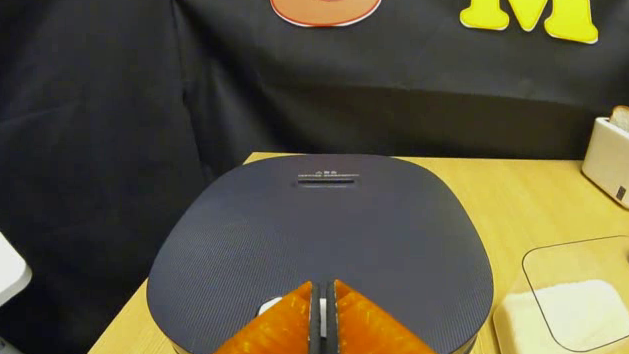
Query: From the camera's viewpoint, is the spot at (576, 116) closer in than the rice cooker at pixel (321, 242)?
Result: No.
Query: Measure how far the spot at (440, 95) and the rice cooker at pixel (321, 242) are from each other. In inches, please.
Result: roughly 22.0 in
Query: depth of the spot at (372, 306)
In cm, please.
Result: I'd say 12.0 cm.
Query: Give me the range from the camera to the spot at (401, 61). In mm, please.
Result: Looks like 601 mm.
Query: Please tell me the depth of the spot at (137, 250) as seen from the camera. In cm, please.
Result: Estimated at 79.3 cm.
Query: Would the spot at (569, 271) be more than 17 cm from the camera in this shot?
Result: Yes.
